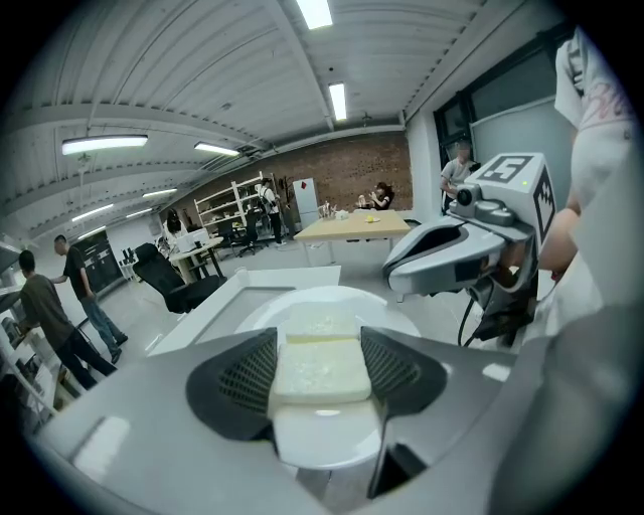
proximity winner point x=243, y=312 vs point x=183, y=255 - Point x=243, y=312.
depth to point x=193, y=158 - 2.74 meters.
measured distance point x=335, y=226 to point x=183, y=255 - 2.06 meters.
depth to point x=388, y=147 - 3.12 meters.
point x=335, y=226 depth (from camera) - 1.41 meters.
depth reading for point x=418, y=177 - 2.98 meters.
